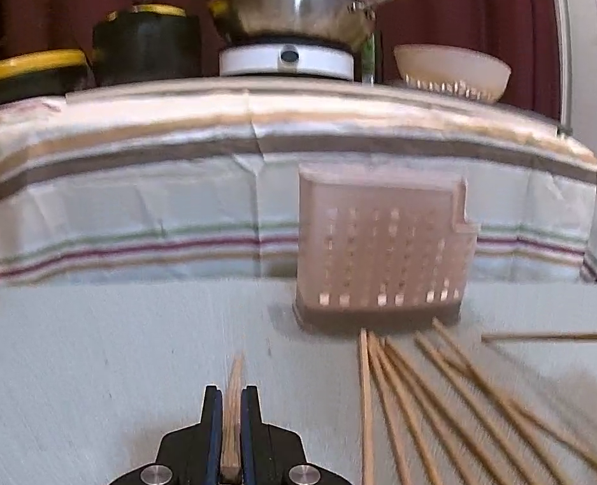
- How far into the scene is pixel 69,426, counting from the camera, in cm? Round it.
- 22 cm
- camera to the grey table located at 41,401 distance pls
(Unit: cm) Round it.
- 24 cm
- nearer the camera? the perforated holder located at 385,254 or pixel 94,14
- the perforated holder located at 385,254
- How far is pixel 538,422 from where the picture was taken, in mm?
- 255 mm
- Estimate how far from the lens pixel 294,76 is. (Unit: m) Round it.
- 0.62 m
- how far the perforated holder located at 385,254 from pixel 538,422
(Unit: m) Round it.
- 0.20 m
